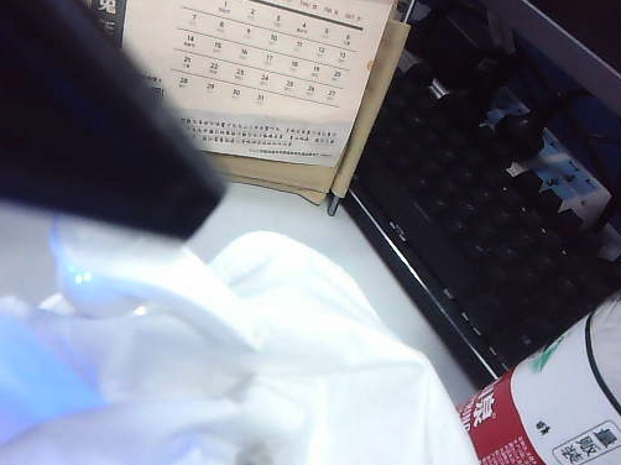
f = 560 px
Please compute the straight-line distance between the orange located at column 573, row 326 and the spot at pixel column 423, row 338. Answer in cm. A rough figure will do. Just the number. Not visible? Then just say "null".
null
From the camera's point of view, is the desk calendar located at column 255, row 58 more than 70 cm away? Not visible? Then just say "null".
no
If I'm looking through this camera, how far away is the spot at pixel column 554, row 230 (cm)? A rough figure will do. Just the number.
37
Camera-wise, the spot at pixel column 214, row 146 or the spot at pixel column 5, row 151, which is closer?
spot at pixel column 5, row 151
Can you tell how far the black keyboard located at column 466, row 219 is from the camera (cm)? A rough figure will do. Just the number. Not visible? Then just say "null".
35
